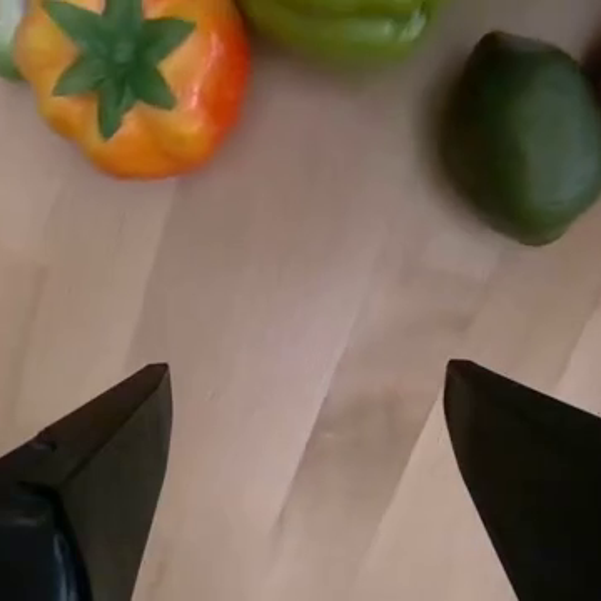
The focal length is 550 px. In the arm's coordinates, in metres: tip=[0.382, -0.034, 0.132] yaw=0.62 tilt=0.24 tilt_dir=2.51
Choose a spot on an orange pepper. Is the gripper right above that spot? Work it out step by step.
Orange pepper: at (134, 65)
Spot straight below the gripper: (296, 302)
Offset right in the picture ≈ -0.052 m
Offset up in the picture ≈ 0.082 m
Picture right, in the arm's axes = (cos(yaw), sin(yaw)) = (cos(0.62), sin(0.62)) = (0.814, 0.581)
Picture up, in the arm's axes = (-sin(yaw), cos(yaw)) = (-0.581, 0.814)
Move = offset right × picture right + offset up × picture up = -0.052 × (0.814, 0.581) + 0.082 × (-0.581, 0.814) = (-0.090, 0.037) m
Goal = tip + move = (0.382, -0.034) + (-0.090, 0.037) = (0.292, 0.003) m
Distance to move = √((-0.090)² + 0.037²) = 0.097 m
Lined up (within 0.02 m)? 0.097 ≥ 0.02, so no
